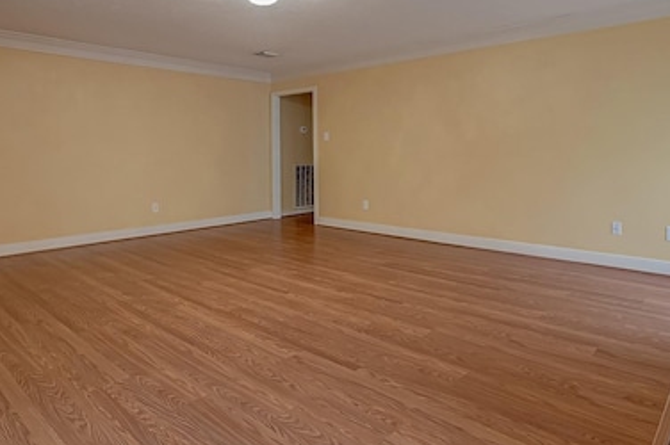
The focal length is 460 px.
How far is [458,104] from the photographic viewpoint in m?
5.13

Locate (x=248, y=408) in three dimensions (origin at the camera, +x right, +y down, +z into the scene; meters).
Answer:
(-0.37, 0.76, 2.05)

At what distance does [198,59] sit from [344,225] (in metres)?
2.99

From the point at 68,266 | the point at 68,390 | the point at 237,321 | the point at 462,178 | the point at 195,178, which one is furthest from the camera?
the point at 195,178

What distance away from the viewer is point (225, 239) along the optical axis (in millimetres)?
5686

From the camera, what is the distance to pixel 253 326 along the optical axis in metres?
2.95

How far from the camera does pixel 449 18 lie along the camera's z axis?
4161 millimetres

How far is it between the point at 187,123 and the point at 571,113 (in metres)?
4.57

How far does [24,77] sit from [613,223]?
236 inches

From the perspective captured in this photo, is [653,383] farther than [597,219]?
No

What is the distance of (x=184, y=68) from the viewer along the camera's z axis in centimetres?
591

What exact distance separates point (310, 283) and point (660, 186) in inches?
120

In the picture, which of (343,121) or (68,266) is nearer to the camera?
(68,266)

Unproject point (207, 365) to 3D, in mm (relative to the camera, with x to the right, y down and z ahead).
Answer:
(-650, 705, 2425)

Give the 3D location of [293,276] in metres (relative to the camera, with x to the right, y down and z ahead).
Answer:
(-0.37, 0.44, 4.06)

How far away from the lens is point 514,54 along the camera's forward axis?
183 inches

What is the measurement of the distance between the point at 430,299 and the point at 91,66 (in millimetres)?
4532

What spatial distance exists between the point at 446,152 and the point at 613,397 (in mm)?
3497

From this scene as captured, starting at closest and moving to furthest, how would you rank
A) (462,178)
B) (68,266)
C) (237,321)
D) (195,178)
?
(237,321), (68,266), (462,178), (195,178)

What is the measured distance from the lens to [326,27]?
4404 mm

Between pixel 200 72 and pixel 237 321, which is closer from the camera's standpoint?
pixel 237 321

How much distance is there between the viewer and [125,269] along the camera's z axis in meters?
4.26

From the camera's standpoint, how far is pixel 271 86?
7045mm
